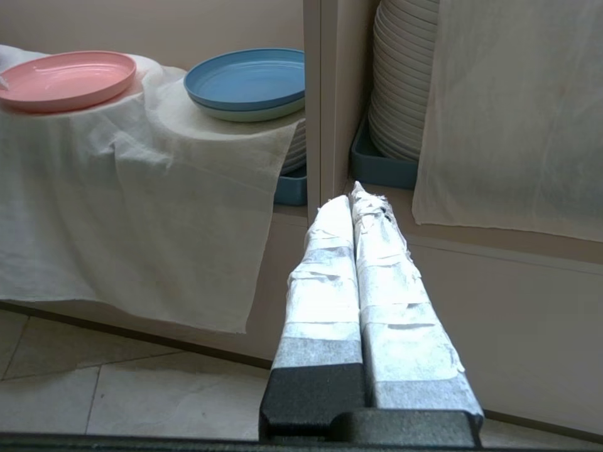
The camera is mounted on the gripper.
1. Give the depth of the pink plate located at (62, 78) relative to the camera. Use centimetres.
Somewhere near 63.6 cm.
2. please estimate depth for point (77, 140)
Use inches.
That's 21.1 in.
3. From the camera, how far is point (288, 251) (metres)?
0.531 m or so.
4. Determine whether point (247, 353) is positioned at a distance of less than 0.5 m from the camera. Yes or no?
no
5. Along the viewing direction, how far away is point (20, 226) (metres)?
0.569 m, roughly.
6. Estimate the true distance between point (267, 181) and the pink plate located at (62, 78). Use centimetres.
Roughly 40.6 cm in a straight line.
